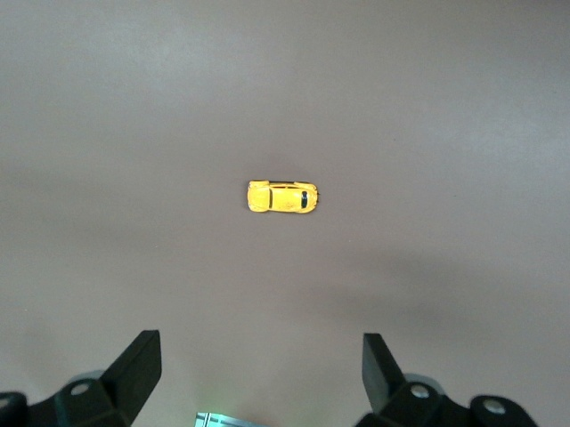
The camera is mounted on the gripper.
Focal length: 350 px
My fingers vs the yellow beetle car near (297,197): how far apart, left to right? -> right by 30 millimetres
Would the yellow beetle car near (297,197) remain out ahead of the end effector after it moves 600 millimetres forward? Write 1 for yes and 0 for no. -> 0
